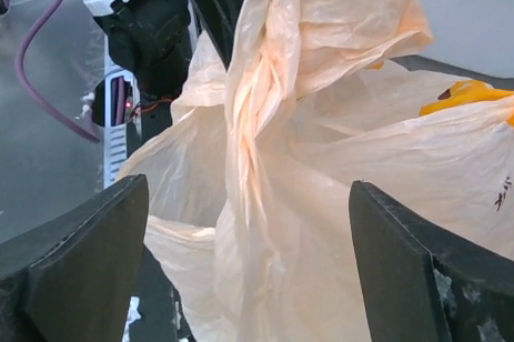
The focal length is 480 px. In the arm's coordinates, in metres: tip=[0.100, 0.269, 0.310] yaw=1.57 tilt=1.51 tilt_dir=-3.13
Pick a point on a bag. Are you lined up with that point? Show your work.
Bag: pixel (314, 119)
Spot straight below the gripper: (260, 232)
Error right in the image ~ 0.023 m
Error up in the image ~ 0.052 m
Image right, in the arm's axes = (cos(yaw), sin(yaw)) = (cos(1.57), sin(1.57)) = (0.001, 1.000)
Image up, in the arm's axes = (-sin(yaw), cos(yaw)) = (-1.000, 0.001)
Move = error right * image right + error up * image up = 0.023 * (0.001, 1.000) + 0.052 * (-1.000, 0.001) = (-0.052, 0.023) m
Target = tip + move = (0.100, 0.269) + (-0.052, 0.023) = (0.048, 0.292) m
Distance to move = sqrt((-0.052)**2 + 0.023**2) = 0.057 m
Lined up (within 0.02 m)? 0.057 >= 0.02, so no
